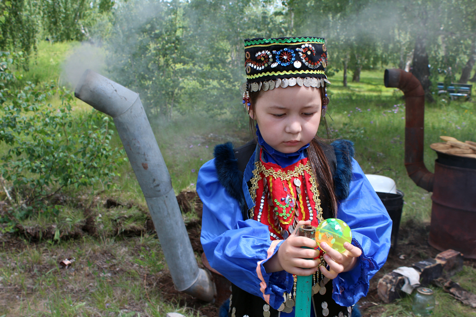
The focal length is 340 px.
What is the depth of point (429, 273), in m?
3.04
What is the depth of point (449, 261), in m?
3.23
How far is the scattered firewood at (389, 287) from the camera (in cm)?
283.2
